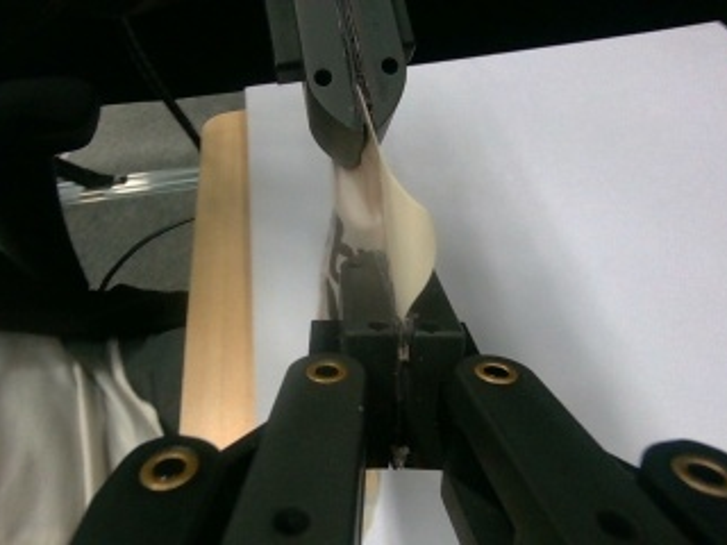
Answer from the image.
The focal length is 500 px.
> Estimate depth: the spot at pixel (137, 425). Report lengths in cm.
33.8 cm.
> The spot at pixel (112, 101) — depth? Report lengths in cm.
132.5 cm.
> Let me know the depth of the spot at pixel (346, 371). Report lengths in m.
0.074 m.
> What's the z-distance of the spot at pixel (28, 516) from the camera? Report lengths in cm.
25.5 cm.
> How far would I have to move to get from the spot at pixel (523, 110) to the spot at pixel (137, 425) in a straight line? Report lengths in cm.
41.8 cm.
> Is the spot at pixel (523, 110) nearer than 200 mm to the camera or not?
No.
